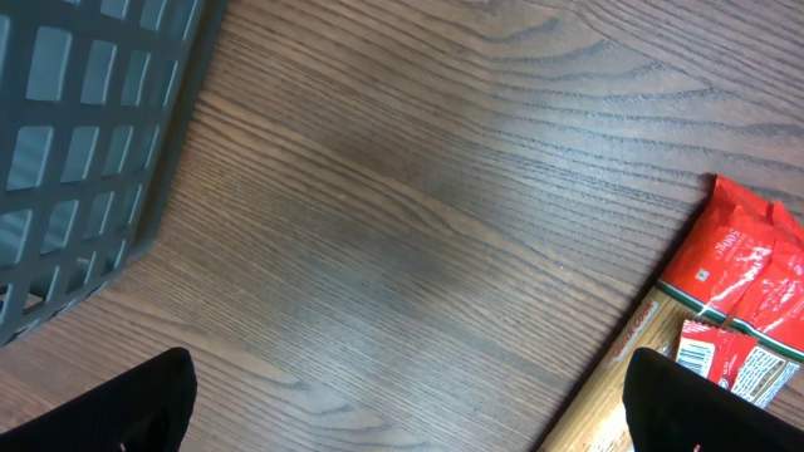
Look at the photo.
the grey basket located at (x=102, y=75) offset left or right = 4.9 in left
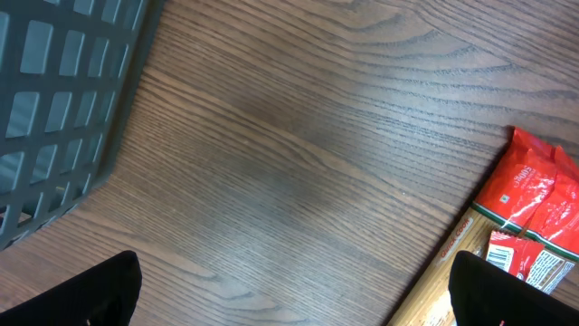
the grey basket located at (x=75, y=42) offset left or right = 4.8 in left
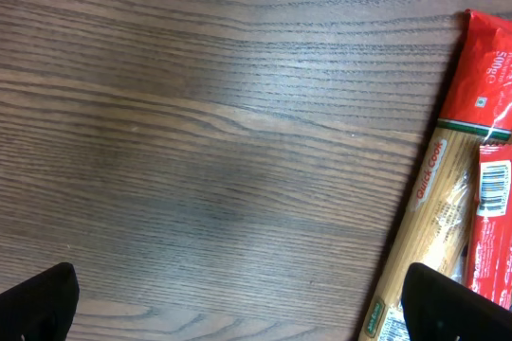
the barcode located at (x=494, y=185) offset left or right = 5.9 in right
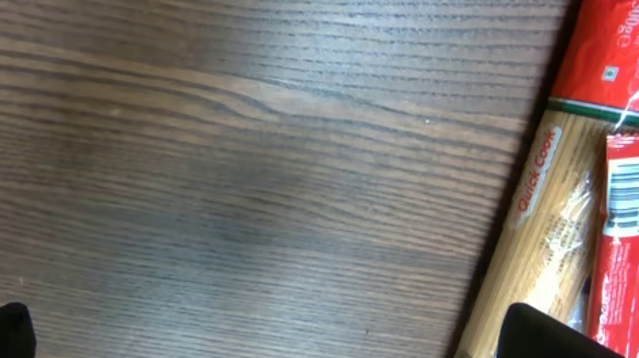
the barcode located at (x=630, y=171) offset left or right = 5.8 in right
